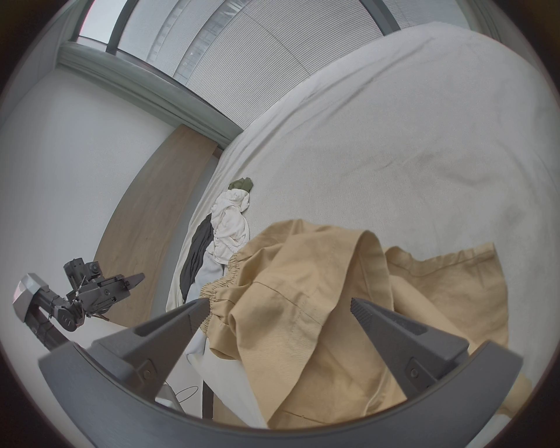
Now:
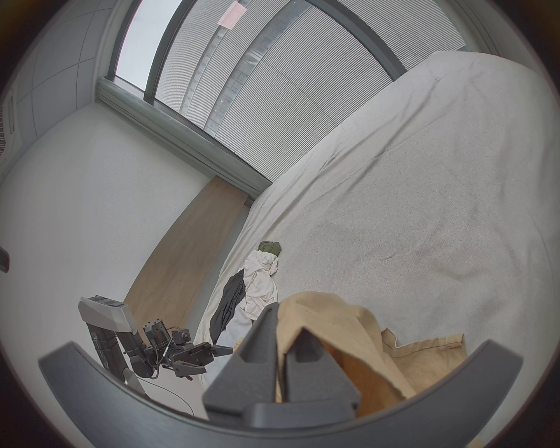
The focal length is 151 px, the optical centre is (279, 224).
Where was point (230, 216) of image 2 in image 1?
[198, 166]
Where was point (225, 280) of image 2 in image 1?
[194, 231]
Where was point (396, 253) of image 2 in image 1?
[393, 161]
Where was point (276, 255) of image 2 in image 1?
[248, 191]
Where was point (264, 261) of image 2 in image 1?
[233, 198]
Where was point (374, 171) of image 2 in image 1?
[361, 97]
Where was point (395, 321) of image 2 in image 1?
[404, 235]
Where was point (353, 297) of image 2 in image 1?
[343, 213]
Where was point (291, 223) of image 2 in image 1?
[264, 157]
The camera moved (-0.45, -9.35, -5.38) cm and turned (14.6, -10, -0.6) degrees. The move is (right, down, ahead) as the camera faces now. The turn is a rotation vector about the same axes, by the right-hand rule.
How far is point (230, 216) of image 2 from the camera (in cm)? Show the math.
Same point in image 1: (198, 166)
Lens distortion: too large to triangulate
Depth by eye ≈ 128.8 cm
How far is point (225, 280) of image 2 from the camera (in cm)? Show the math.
Same point in image 1: (194, 231)
Lens distortion: too large to triangulate
Depth by eye ≈ 84.6 cm
